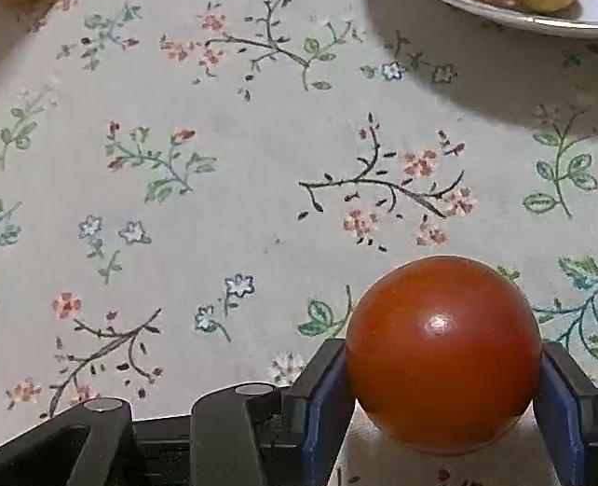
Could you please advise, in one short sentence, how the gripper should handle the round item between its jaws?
Please hold it with gentle, even pressure so that its skin doesn't split or bruise.
What's the extra depth of the spot at pixel (107, 35) beyond the spot at pixel (398, 458) (centimeters)?
Looks like 12.0 cm.
Find out if the spot at pixel (372, 55) is farther than 20 cm from the camera
Reply YES or NO.
YES
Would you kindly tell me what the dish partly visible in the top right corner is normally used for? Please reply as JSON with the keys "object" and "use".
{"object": "plate", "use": "serving or holding food"}
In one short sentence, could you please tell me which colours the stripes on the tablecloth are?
I'm afraid the cloth has no stripes, as it is patterned with small flowers, leaves and twigs.
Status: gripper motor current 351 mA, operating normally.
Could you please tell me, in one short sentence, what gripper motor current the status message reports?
The reported gripper motor current is 351 mA.
